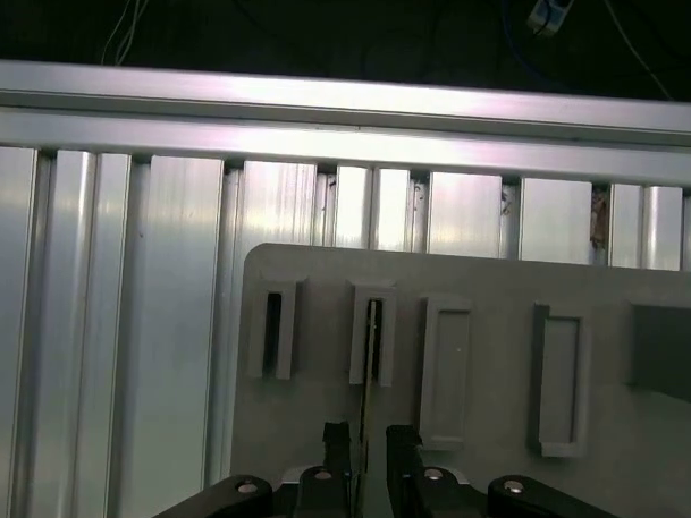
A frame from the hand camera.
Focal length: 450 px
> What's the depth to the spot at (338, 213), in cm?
roughly 19.3 cm
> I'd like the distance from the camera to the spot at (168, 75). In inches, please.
roughly 7.5 in
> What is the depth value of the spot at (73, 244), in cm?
roughly 18.9 cm
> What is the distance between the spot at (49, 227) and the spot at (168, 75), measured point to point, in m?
roughly 0.083 m
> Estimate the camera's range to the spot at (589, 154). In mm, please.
roughly 198 mm
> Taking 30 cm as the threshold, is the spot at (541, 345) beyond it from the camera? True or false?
false
